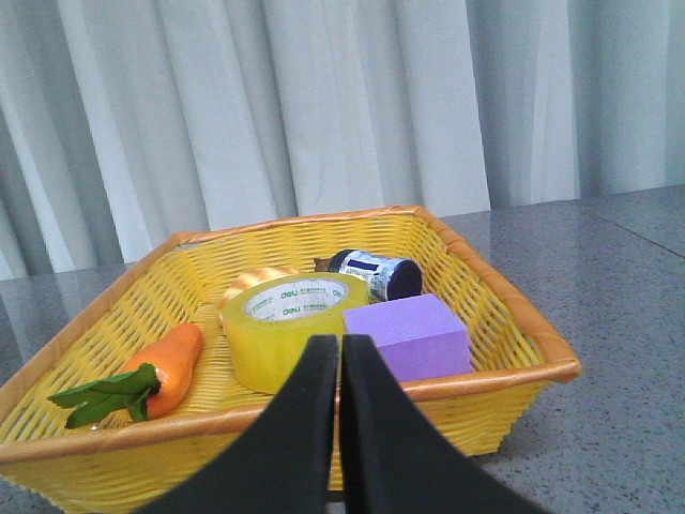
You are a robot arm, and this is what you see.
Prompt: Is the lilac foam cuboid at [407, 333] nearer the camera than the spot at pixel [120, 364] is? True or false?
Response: True

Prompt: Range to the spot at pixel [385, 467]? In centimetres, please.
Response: 6.4 cm

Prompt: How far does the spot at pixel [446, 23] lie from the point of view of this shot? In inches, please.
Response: 27.0 in

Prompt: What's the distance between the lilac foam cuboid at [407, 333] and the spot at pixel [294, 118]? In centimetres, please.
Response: 48.7 cm

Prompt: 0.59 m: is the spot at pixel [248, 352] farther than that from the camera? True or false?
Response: False

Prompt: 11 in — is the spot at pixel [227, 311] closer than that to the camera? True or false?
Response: False

